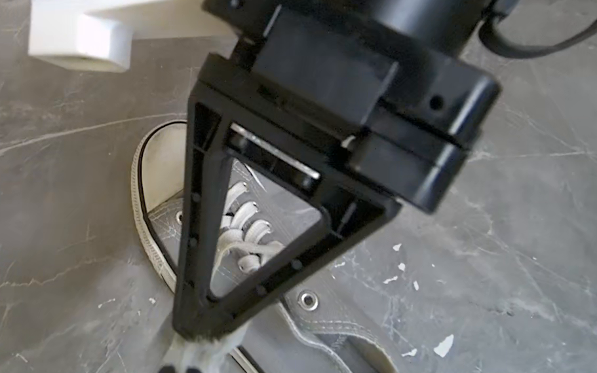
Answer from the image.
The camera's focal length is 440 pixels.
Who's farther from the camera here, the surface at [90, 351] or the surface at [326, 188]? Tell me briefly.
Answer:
the surface at [90, 351]
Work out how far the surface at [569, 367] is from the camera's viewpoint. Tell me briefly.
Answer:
Close to 0.335 m.
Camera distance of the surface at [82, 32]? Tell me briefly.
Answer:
0.135 m from the camera.
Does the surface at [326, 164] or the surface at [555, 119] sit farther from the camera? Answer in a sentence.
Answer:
That would be the surface at [555, 119].
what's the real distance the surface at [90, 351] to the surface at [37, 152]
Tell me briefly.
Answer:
Roughly 0.155 m.
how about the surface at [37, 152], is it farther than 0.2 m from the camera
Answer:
Yes
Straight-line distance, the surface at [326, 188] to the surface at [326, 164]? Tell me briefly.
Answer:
Just about 0.008 m.
